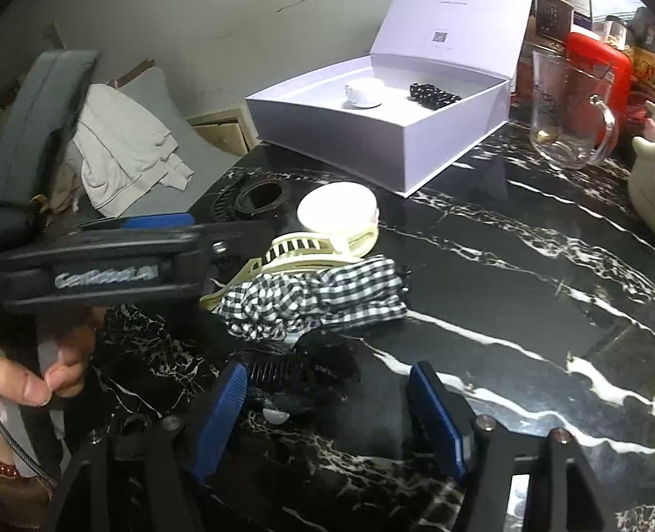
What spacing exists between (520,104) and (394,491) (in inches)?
19.63

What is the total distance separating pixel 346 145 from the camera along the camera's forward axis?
8.60 inches

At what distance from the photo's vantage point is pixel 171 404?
0.448 ft

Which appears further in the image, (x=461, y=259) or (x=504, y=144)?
(x=504, y=144)

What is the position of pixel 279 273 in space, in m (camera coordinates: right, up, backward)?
(-0.027, -0.004, -0.160)

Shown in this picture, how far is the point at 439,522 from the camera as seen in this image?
3.05 inches

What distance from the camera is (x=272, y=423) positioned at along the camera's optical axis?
0.402 ft

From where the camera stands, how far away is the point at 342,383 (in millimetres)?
130

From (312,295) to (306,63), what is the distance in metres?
0.71

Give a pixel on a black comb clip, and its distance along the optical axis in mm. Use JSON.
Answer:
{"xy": [274, 372], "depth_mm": 134}

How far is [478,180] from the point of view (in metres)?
0.21

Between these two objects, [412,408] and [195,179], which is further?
[195,179]

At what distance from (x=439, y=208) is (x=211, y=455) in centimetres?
19.8

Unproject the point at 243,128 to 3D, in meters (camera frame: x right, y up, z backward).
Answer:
(-0.282, 0.471, -0.861)

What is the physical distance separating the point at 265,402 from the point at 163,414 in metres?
0.07

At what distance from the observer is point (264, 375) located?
13.4 centimetres

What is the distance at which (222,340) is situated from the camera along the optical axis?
6.25 inches

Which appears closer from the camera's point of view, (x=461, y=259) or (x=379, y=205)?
(x=461, y=259)

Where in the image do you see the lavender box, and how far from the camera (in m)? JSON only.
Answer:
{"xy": [376, 145], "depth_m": 0.192}
